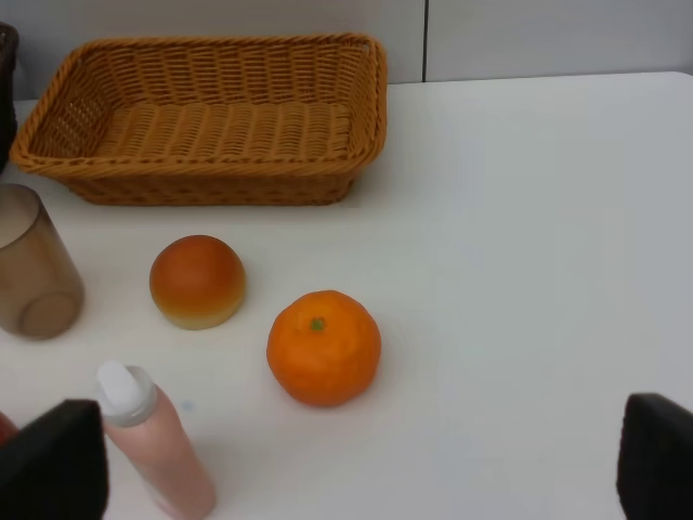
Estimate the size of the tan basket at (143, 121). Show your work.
True span: about 29.6 cm
Edges: (29, 119), (386, 119)
Span in pixels = 386 - 29 = 357 px
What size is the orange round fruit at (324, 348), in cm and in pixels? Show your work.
True span: about 7.1 cm
Edges: (291, 305), (359, 394)
Span in pixels = sqrt((359 - 291)^2 + (394 - 305)^2) = 112 px
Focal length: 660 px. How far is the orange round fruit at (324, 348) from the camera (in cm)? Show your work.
Distance = focal length * true span / span in pixels = 660 * 7.1 / 112 = 41.8 cm
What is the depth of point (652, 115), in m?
0.630
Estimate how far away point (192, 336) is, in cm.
47.5
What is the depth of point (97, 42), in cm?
63.1
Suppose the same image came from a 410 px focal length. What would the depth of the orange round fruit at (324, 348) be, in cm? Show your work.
Distance = focal length * true span / span in pixels = 410 * 7.1 / 112 = 26.0 cm
